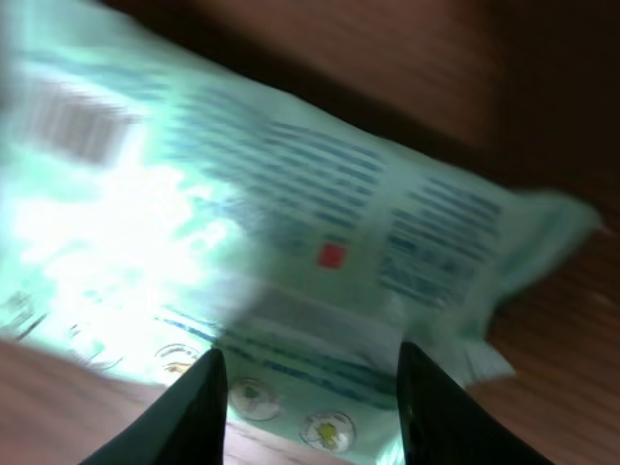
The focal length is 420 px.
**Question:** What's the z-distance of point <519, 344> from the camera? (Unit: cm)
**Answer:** 11 cm

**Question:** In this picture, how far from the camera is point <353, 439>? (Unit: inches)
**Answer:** 4 in

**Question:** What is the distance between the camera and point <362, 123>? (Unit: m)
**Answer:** 0.11 m

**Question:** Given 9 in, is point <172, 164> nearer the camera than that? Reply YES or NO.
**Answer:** YES

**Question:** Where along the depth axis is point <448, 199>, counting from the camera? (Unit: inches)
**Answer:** 4 in

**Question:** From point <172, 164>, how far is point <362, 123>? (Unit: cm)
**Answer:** 5 cm

